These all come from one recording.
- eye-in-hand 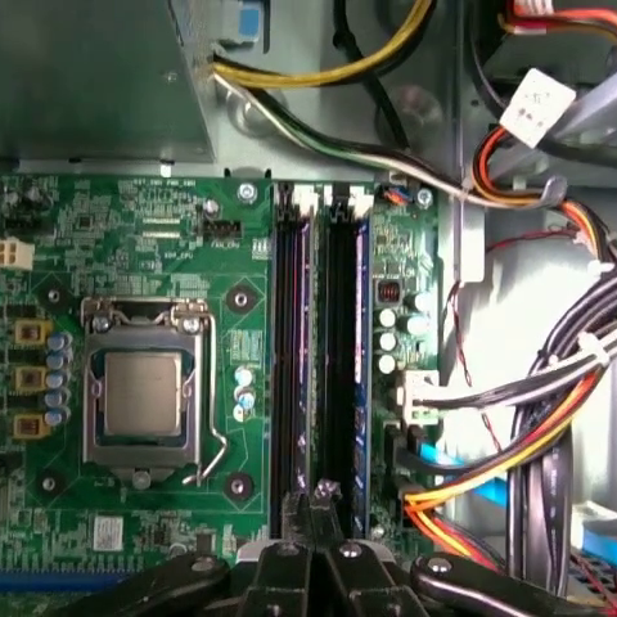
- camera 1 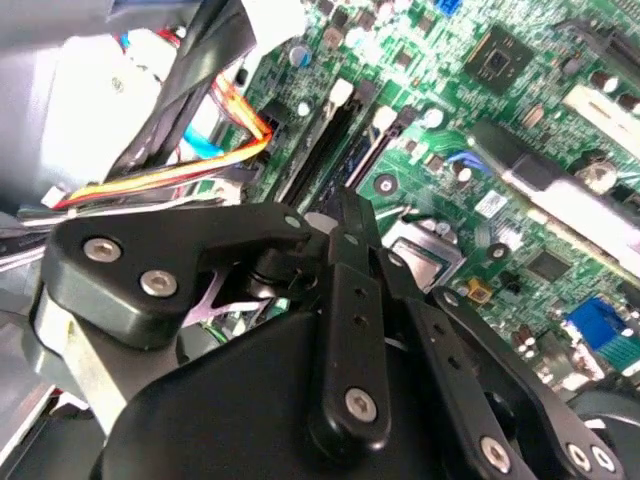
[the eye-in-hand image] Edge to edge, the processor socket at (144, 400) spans 3 centimeters.
